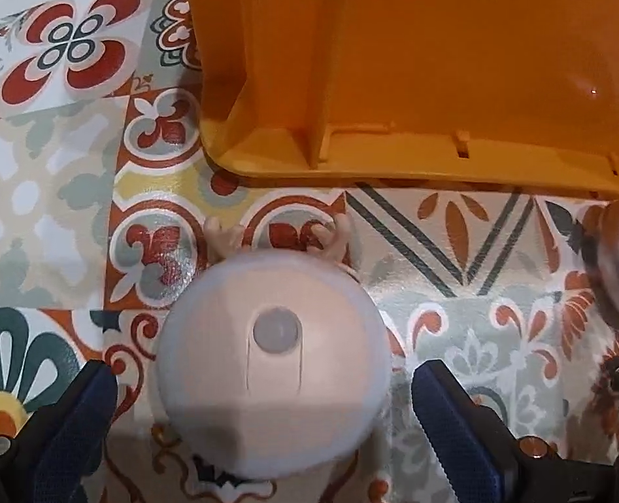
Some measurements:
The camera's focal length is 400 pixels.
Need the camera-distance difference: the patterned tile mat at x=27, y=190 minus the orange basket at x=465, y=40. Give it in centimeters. 5.1
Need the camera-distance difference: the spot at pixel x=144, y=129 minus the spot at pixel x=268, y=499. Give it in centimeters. 3.8
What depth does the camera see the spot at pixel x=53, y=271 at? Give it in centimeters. 13.6
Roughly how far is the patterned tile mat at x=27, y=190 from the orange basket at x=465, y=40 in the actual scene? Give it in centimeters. 17.9
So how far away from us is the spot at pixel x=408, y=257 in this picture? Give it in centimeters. 15.1
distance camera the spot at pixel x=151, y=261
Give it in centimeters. 14.1
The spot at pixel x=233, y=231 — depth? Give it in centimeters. 14.8
